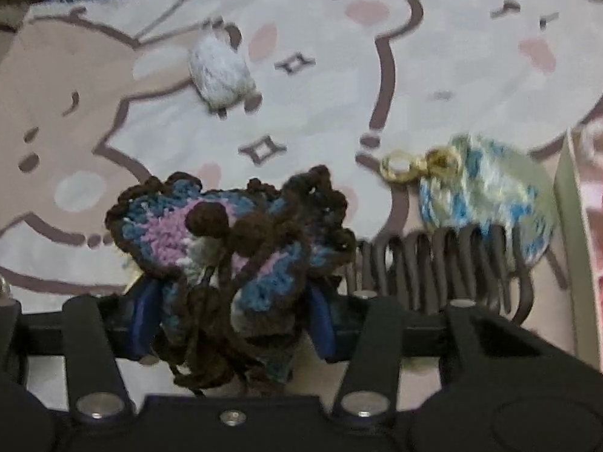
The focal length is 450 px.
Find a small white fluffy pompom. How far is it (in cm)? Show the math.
Position in the image: (221, 74)
Opposite edges: (193, 83), (244, 59)
Span in the image = √((244 - 193)² + (83 - 59)²) = 56 px
Actual span ≈ 4.8 cm
Depth = focal length · actual span / span in the image = 450 · 4.8 / 56 = 38.6 cm
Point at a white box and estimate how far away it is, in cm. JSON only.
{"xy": [582, 228], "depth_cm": 18.2}
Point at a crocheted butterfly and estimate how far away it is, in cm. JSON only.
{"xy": [227, 246], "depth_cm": 12.2}
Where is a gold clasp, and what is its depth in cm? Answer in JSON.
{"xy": [415, 165], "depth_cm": 26.5}
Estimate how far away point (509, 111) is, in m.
0.29
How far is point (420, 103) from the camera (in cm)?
32.4
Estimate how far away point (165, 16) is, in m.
0.52
